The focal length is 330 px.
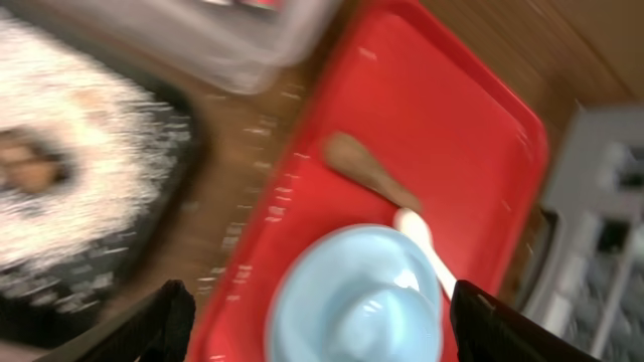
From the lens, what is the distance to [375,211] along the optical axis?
32.9 cm

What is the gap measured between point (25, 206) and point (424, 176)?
0.34 meters

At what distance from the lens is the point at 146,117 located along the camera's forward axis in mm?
247

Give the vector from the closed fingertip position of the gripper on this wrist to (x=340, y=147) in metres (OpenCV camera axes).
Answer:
(0.016, -0.064, 0.185)

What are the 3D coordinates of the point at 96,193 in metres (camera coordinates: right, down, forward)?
(-0.164, 0.008, 0.235)

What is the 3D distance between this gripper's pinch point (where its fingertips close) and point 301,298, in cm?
21.4

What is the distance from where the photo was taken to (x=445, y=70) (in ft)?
1.18

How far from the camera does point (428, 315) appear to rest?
0.34 m

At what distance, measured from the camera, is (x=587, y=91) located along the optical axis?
0.47 meters

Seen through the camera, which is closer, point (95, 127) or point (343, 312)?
point (95, 127)

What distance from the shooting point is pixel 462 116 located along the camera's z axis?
37.1cm

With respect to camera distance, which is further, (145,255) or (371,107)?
(371,107)

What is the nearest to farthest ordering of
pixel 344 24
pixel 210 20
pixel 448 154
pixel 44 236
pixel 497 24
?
pixel 44 236 → pixel 210 20 → pixel 344 24 → pixel 448 154 → pixel 497 24

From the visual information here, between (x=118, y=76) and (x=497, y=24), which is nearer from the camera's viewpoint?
(x=118, y=76)

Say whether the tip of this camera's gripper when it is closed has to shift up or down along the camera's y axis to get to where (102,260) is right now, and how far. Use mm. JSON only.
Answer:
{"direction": "down", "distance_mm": 24}

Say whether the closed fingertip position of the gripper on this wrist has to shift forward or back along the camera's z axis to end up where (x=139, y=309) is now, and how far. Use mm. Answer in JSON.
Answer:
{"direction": "back", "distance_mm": 22}

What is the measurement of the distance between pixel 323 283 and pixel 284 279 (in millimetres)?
38

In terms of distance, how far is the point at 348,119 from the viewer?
0.31 meters

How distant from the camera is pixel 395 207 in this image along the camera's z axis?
338 millimetres

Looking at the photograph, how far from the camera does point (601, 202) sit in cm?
37.9

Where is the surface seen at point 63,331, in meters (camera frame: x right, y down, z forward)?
(-0.182, 0.105, 0.228)

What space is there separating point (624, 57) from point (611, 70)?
0.04m

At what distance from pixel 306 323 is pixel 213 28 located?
266 millimetres

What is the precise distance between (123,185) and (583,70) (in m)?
0.59

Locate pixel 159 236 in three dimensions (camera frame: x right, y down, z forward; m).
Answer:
(-0.128, 0.043, 0.255)

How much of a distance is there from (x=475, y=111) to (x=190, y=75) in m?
0.31

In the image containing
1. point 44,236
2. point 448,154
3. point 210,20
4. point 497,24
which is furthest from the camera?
point 497,24
